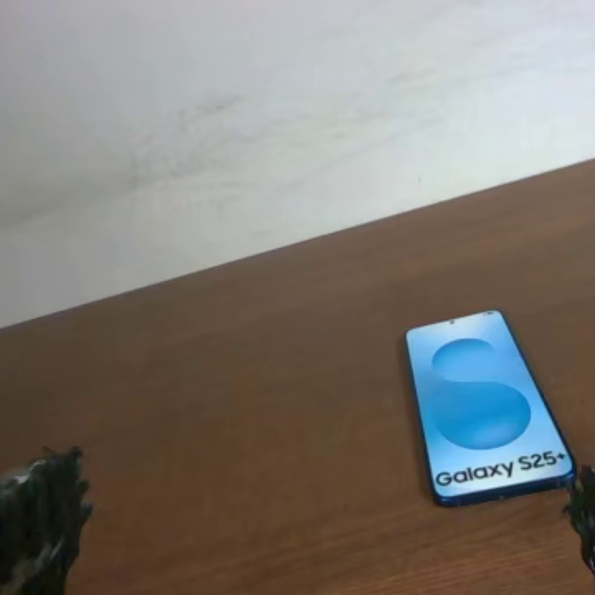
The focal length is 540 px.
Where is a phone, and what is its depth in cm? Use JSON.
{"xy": [498, 453], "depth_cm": 29.1}
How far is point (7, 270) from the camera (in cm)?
61.6
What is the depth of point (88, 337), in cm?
56.2
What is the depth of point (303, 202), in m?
0.61
